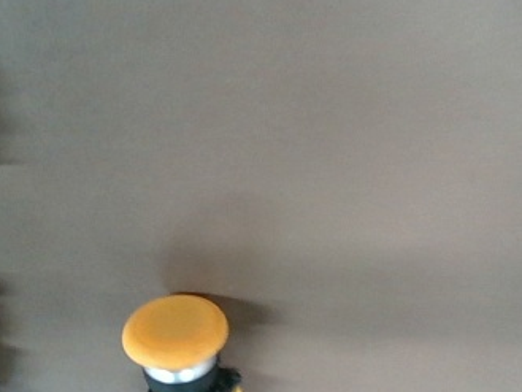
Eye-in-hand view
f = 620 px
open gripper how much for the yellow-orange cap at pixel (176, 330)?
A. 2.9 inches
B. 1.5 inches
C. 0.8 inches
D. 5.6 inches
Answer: B.
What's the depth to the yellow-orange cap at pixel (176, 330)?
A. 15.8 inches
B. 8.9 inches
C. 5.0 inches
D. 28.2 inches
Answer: B.
